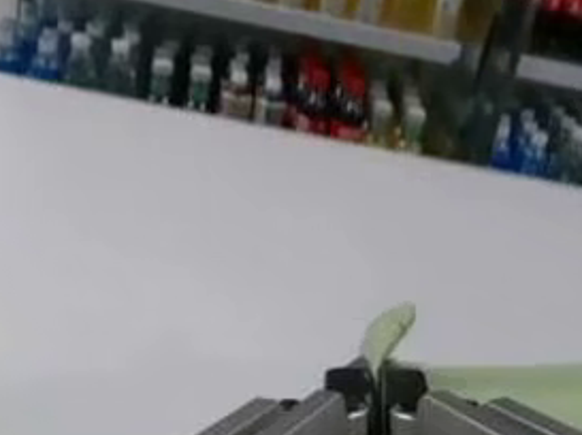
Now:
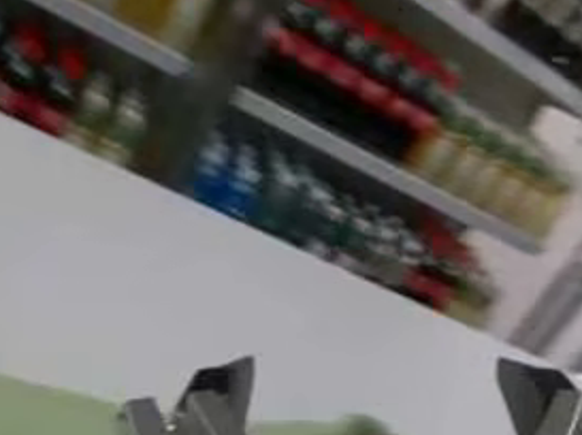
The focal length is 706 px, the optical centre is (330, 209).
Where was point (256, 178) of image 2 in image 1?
[544, 140]
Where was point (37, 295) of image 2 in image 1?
[545, 322]
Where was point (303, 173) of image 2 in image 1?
out of view
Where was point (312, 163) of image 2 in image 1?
out of view
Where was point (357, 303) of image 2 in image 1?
out of view
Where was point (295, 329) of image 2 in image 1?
out of view
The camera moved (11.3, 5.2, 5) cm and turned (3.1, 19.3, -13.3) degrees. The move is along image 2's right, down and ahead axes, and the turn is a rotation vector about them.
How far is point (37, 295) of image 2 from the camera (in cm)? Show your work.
Same point in image 1: (545, 322)
Lens distortion: small
Corrected for the turn = (545, 322) rotated by (-3.1, -19.3, 13.3) degrees = (269, 375)
Shift in x = 269 − 37 = 232 px
Pixels from centre = 269 − 330 = -61 px
Depth = (focal length × move right − pixels from centre × move ahead) ÷ shift = (706 × 11.3 − (-61) × 5) ÷ 232 = (7977.8 − (-305)) ÷ 232 = 8282.8 ÷ 232 = 35.7 cm
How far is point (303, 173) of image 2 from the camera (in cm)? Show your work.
Same point in image 1: out of view, so can't triangulate
Estimated depth ≈ 162.8 cm
